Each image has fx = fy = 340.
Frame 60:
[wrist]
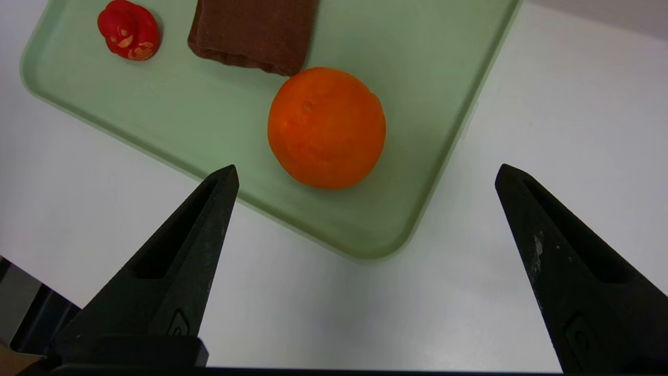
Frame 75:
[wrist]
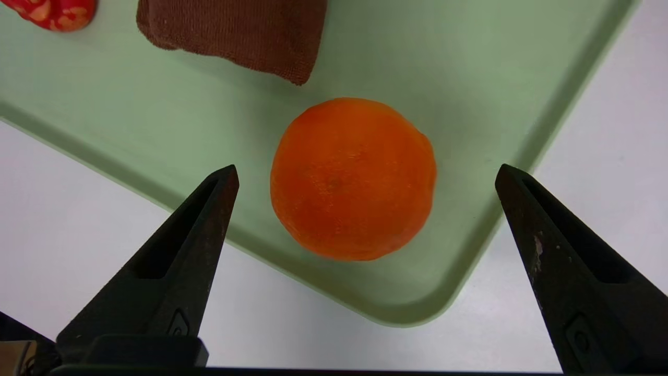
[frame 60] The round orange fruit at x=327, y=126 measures 7.2 cm across.
